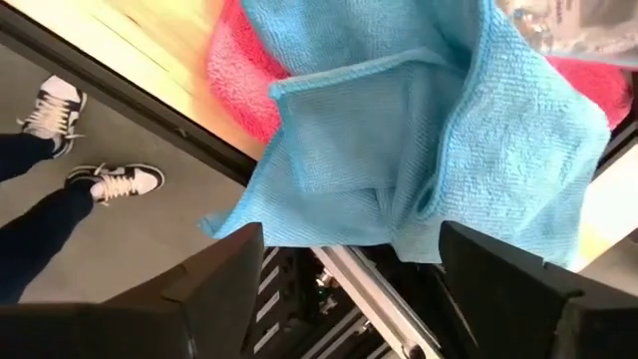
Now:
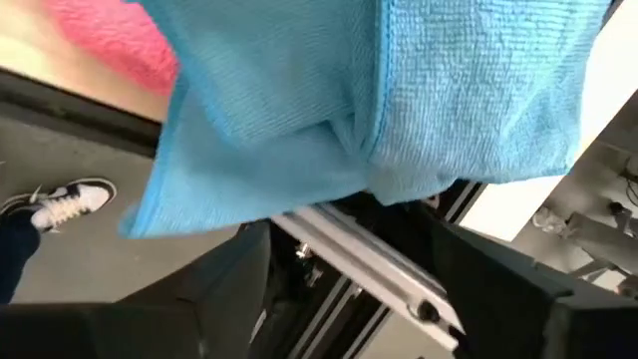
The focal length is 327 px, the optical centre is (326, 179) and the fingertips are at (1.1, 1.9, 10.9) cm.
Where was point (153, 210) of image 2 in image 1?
[235, 222]
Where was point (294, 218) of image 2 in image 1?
[329, 253]
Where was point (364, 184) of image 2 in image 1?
[389, 240]
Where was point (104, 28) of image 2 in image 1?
[238, 94]
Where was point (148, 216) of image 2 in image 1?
[228, 224]
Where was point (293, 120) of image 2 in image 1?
[350, 183]
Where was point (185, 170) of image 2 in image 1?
[264, 199]
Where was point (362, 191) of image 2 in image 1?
[386, 245]
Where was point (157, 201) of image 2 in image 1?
[238, 216]
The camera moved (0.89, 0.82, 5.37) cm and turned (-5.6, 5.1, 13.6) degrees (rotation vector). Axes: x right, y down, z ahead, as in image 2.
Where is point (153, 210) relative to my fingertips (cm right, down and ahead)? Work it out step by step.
Same point in image 1: (235, 222)
Lens distortion: small
Corrected for the turn = (235, 222) rotated by (5.6, -5.1, -13.6) degrees = (213, 215)
Shift in x = 213 - 153 = 60 px
Pixels from centre = 213 - 326 = -113 px
Depth = (focal length * move right - pixels from centre * move ahead) / shift = (327 * 0.89 - (-113) * 5.37) / 60 = (291.03 - (-606.81)) / 60 = 897.84 / 60 = 15.0 cm
Right of the camera = (x - centre x) * depth / focal length = (153 - 326) * 15.0 / 327 = -7.9 cm
Down from the camera = (y - centre y) * depth / focal length = (210 - 179) * 15.0 / 327 = 1.4 cm
Offset = (right, down, depth) - fingertips = (-7.9, 1.4, 15.0) - (1.1, 1.9, 10.9) = (-9.0, -0.5, 4.1) cm
Between the fingers? no
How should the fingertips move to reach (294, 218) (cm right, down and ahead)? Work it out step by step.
Same point in image 1: (329, 253)
Lens distortion: small
Corrected for the turn = (329, 253) rotated by (5.6, -5.1, -13.6) degrees = (314, 221)
Shift in x = 314 - 294 = 20 px
Pixels from centre = 314 - 326 = -12 px
Depth = (focal length * move right - pixels from centre * move ahead) / shift = (327 * 0.89 - (-12) * 5.37) / 20 = (291.03 - (-64.44)) / 20 = 355.47 / 20 = 17.8 cm
Right of the camera = (x - centre x) * depth / focal length = (294 - 326) * 17.8 / 327 = -1.7 cm
Down from the camera = (y - centre y) * depth / focal length = (218 - 179) * 17.8 / 327 = 2.1 cm
Offset = (right, down, depth) - fingertips = (-1.7, 2.1, 17.8) - (1.1, 1.9, 10.9) = (-2.8, 0.2, 6.9) cm
Between the fingers? no
